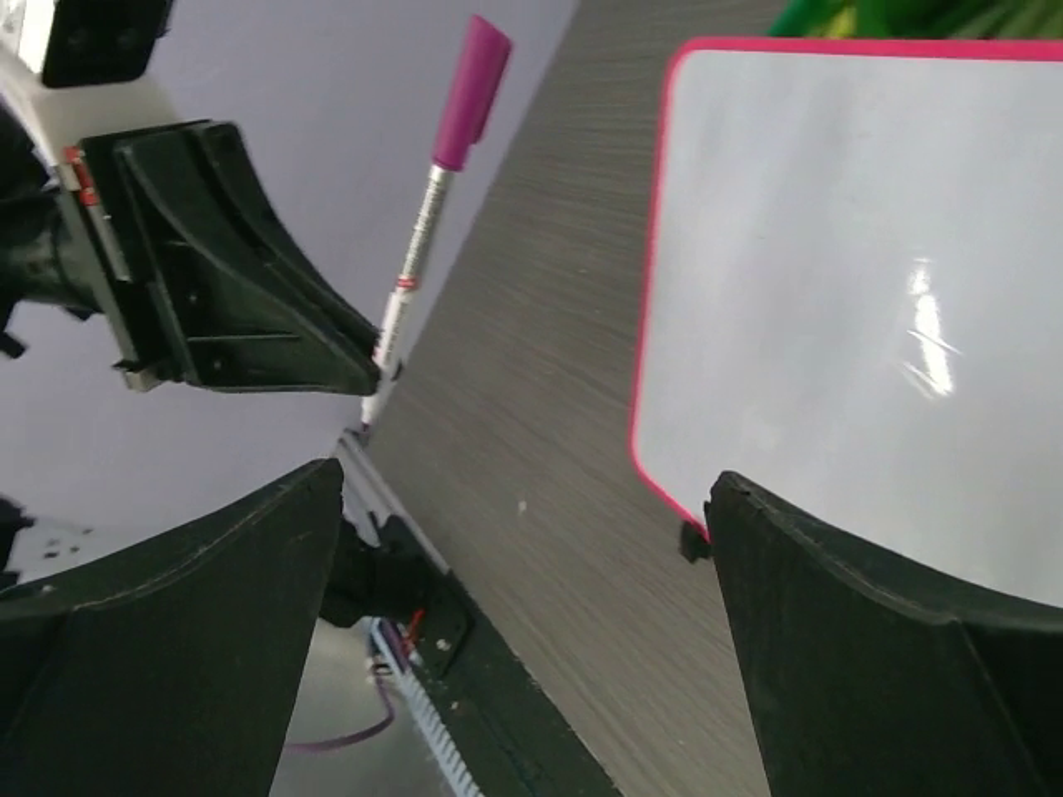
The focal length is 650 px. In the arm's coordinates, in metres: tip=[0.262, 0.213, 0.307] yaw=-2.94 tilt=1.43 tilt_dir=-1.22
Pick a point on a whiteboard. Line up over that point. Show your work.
Whiteboard: at (851, 347)
Going straight down, the gripper lands at: (946, 621)
Error right in the picture ≈ 0.024 m, ignoring height (the point only appears left of the landing spot because of the viewpoint)
Error up in the picture ≈ 0.101 m
Picture right, in the arm's axes = (cos(yaw), sin(yaw)) = (cos(-2.94), sin(-2.94)) = (-0.980, -0.200)
Picture up, in the arm's axes = (-sin(yaw), cos(yaw)) = (0.200, -0.980)
Move = error right × picture right + error up × picture up = 0.024 × (-0.980, -0.200) + 0.101 × (0.200, -0.980) = (-0.003, -0.104) m
Goal = tip + move = (0.262, 0.213) + (-0.003, -0.104) = (0.259, 0.109) m
Length of the move = √((-0.003)² + (-0.104)²) = 0.104 m
Lined up already (within 0.02 m)? 0.104 ≥ 0.02, so no
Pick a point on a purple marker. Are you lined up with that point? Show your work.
Purple marker: at (489, 48)
Going straight down, the gripper lands at: (946, 621)
Error right in the picture ≈ 0.012 m, ignoring height (the point only appears left of the landing spot because of the viewpoint)
Error up in the picture ≈ 0.116 m
Picture right, in the arm's axes = (cos(yaw), sin(yaw)) = (cos(-2.94), sin(-2.94)) = (-0.980, -0.200)
Picture up, in the arm's axes = (-sin(yaw), cos(yaw)) = (0.200, -0.980)
Move = error right × picture right + error up × picture up = 0.012 × (-0.980, -0.200) + 0.116 × (0.200, -0.980) = (0.011, -0.116) m
Goal = tip + move = (0.262, 0.213) + (0.011, -0.116) = (0.273, 0.097) m
Length of the move = √(0.011² + (-0.116)²) = 0.117 m
Lined up (within 0.02 m)? 0.117 ≥ 0.02, so no
